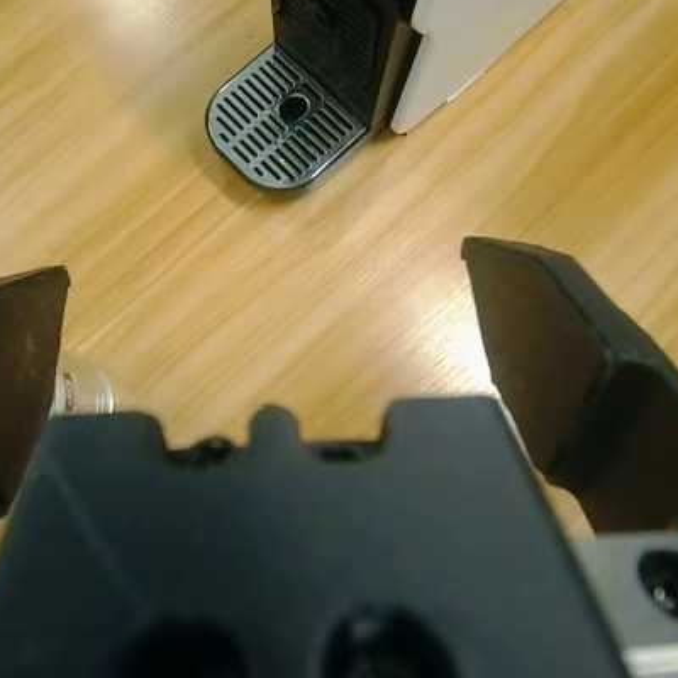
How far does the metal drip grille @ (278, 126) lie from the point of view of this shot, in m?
0.305 metres
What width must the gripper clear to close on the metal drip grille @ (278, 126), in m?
0.081 metres
